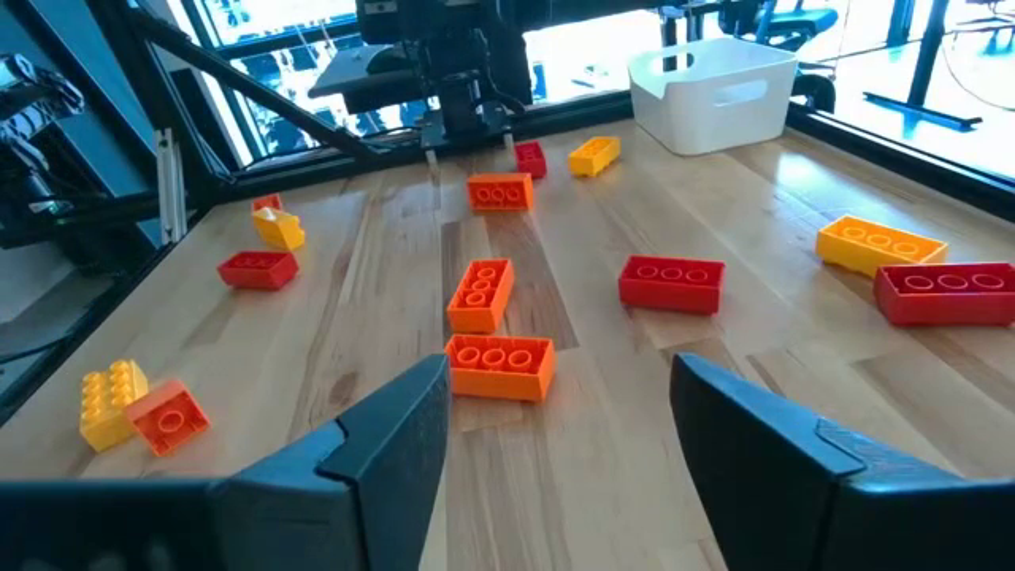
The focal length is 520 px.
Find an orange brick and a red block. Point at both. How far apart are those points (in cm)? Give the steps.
Orange brick: at (167, 417), depth ≈ 30.5 cm
Red block: at (674, 284), depth ≈ 33.1 cm
Offset in the image plane ≈ 32.1 cm
Depth offset = 33.1 − 30.5 = 2.6 cm
Straight-line distance = √(offset in the image plane² + depth offset²) = √(32.1² + 2.6²) = 32.2 cm
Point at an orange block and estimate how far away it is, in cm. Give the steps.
Position in the image: (501, 365)
Edges: (498, 397), (501, 337)
Size in the image = √((501 − 498)² + (397 − 337)²) = 60 px
Physical size ≈ 3.7 cm
Depth = focal length × physical size / size in the image = 520 × 3.7 / 60 = 32.1 cm
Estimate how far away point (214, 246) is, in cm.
57.7
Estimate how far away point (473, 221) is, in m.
0.519
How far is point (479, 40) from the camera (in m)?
0.627
